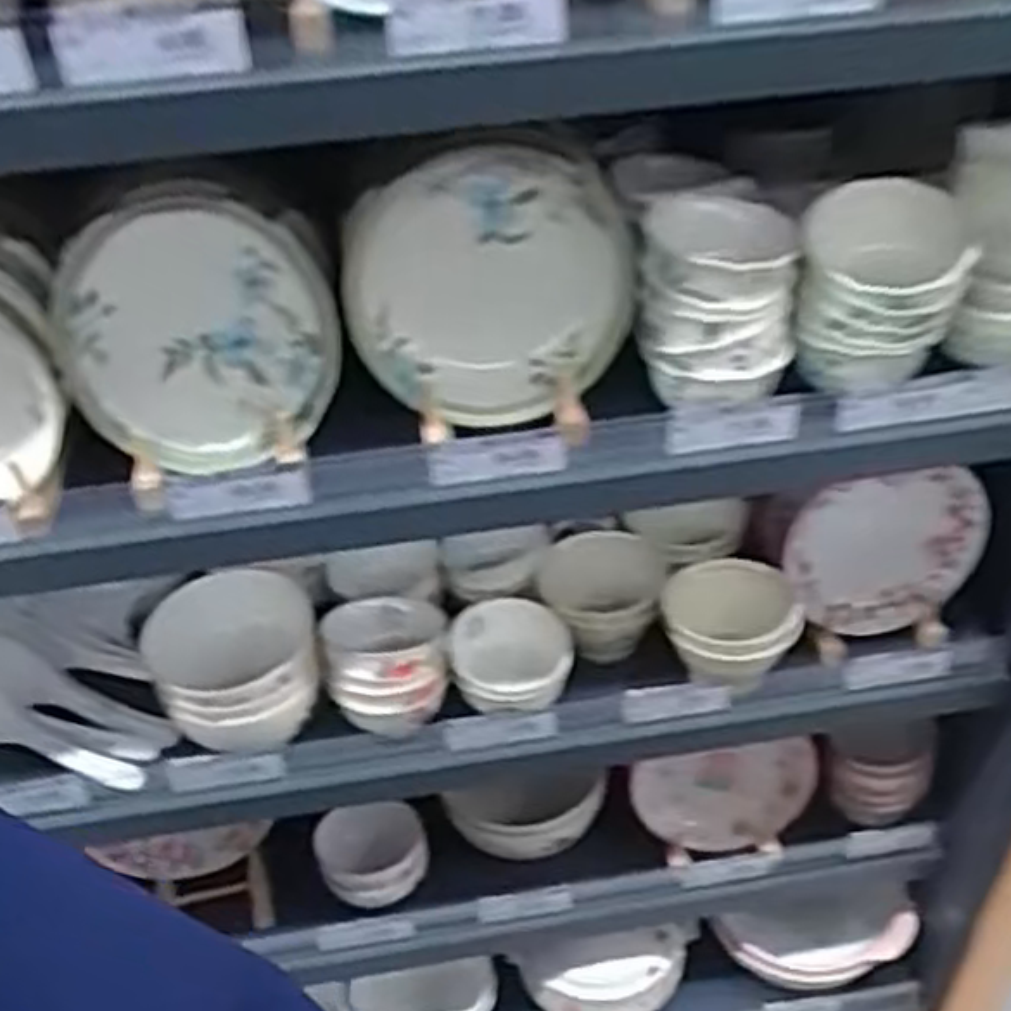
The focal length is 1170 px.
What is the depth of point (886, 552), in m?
1.180
